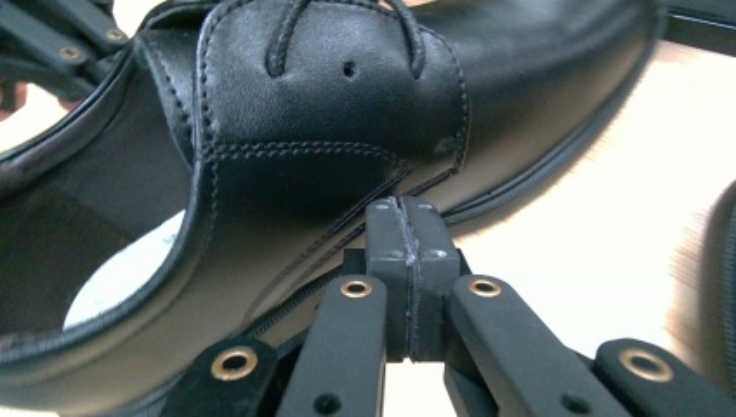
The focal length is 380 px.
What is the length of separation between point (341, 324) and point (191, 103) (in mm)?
54

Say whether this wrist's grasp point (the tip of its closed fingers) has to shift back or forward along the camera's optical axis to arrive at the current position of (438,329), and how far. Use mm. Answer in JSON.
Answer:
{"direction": "back", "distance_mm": 30}

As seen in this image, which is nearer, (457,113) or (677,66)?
(457,113)

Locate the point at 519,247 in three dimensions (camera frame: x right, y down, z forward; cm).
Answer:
(6.1, 1.5, 15.0)

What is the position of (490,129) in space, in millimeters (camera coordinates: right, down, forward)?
(41, -26, 124)

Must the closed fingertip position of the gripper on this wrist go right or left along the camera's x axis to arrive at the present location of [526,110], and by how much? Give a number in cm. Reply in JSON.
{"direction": "right", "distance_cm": 4.9}

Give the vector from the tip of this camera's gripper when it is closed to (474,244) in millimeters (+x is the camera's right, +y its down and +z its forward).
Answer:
(35, 6, 41)

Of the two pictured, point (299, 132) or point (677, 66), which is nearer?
point (299, 132)

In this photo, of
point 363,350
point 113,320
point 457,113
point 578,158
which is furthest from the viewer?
point 578,158

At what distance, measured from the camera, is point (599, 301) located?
134 mm

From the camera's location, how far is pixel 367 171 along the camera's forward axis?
95mm

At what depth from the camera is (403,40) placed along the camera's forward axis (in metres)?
0.09

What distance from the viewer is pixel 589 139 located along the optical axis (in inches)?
6.23

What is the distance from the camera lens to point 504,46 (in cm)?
11.2

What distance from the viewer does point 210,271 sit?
84 millimetres

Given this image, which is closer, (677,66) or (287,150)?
(287,150)

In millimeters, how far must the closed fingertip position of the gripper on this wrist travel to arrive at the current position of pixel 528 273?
64

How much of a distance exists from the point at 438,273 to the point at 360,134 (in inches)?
1.47

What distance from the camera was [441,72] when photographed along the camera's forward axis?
98mm

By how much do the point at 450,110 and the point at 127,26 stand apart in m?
0.32

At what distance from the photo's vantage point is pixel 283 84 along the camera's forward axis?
0.08m

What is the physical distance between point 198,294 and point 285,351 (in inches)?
1.32

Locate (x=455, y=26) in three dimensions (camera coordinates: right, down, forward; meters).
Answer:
(0.025, -0.051, 0.105)

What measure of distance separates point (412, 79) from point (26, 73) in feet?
0.63

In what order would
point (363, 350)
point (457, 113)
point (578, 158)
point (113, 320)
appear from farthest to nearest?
point (578, 158) → point (457, 113) → point (113, 320) → point (363, 350)

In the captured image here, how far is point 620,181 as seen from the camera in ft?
0.50
